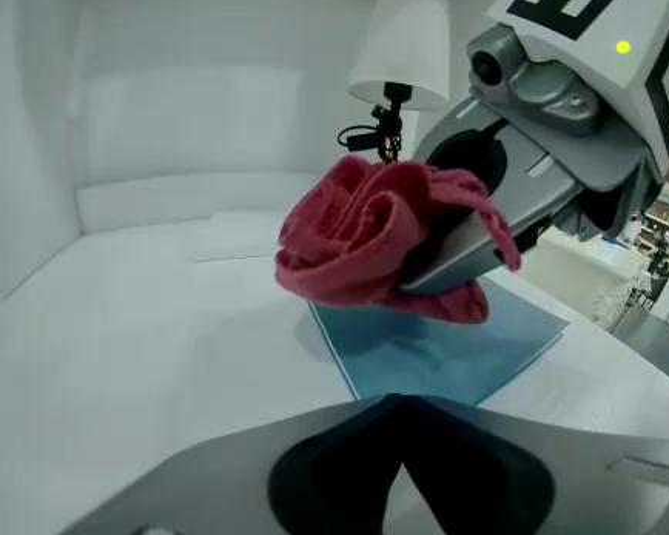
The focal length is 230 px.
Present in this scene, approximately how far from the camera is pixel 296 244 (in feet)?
0.362

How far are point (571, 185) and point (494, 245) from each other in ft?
0.153

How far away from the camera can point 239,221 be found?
14.93 inches

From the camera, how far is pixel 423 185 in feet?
0.320

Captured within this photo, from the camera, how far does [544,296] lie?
21.7 centimetres

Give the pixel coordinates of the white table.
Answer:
(87, 341)

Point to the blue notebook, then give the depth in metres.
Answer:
(443, 353), 0.138 metres

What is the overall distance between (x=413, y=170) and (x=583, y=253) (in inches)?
31.99

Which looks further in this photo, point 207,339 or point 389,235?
point 207,339

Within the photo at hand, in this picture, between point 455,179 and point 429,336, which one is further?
point 429,336

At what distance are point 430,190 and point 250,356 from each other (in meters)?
0.141

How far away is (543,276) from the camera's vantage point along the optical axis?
609 millimetres

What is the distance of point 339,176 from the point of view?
0.386 feet

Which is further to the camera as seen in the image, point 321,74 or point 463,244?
point 321,74

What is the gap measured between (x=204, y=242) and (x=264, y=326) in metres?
0.203

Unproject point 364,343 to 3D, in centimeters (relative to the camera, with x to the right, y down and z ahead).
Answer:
(1.9, 5.1, 15.1)

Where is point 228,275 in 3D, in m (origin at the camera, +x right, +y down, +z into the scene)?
(-0.109, 0.007, 0.241)

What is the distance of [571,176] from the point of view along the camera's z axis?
0.218 ft

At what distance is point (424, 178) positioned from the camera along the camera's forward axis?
0.096 metres
